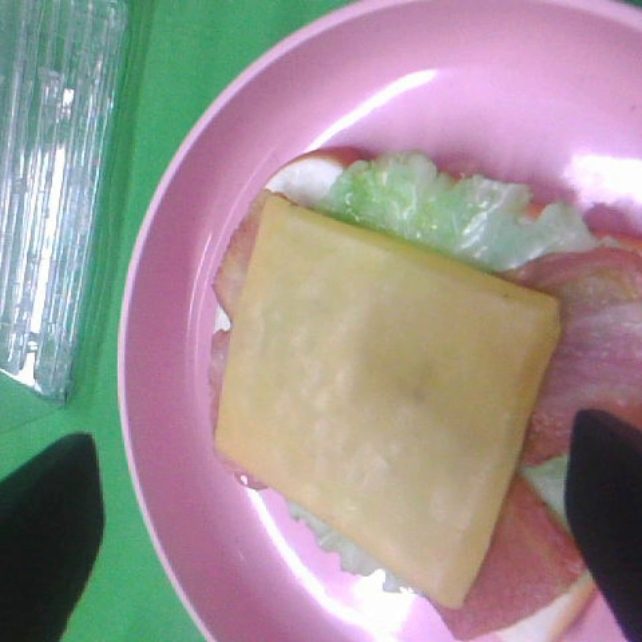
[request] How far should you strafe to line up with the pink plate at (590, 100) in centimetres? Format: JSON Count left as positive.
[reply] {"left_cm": -6.4}
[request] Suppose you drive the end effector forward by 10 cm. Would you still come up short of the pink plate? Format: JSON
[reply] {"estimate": false}
